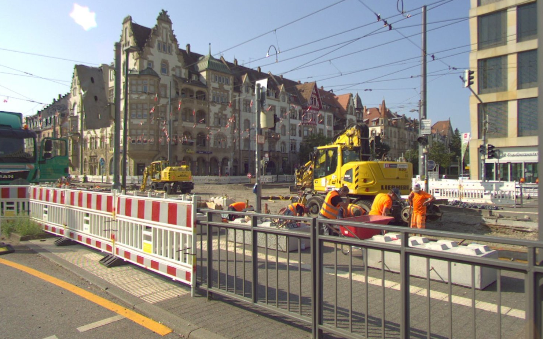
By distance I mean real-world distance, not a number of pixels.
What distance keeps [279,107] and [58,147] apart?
1868 inches

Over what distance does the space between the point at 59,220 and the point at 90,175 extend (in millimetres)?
63639

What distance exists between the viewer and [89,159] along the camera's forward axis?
6360 cm

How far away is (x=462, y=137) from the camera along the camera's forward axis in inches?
1694

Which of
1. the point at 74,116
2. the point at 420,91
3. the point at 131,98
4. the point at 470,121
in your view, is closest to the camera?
the point at 420,91

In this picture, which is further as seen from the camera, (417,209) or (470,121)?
(470,121)

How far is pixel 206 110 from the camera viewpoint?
190ft

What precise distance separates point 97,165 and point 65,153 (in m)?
52.7

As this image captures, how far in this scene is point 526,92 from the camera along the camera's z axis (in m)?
29.7

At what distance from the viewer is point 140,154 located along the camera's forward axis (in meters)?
51.6

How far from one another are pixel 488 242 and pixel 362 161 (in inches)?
181

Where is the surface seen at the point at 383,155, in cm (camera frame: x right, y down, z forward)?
(392, -49, 1311)

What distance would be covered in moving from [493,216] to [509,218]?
474 mm

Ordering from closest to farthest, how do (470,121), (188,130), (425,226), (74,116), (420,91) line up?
(425,226)
(420,91)
(470,121)
(188,130)
(74,116)

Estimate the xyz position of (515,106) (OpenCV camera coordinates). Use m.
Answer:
(19.47, -4.94, 30.26)

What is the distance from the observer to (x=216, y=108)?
59431 millimetres

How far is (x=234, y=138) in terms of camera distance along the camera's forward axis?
65004mm

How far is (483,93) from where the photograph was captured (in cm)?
3193

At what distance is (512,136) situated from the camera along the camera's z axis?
30347 millimetres

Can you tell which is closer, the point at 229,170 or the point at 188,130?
the point at 188,130

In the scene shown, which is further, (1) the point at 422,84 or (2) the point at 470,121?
(2) the point at 470,121

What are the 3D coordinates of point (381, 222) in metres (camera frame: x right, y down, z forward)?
(1.84, 0.86, 6.29)

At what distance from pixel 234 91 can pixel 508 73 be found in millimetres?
43515
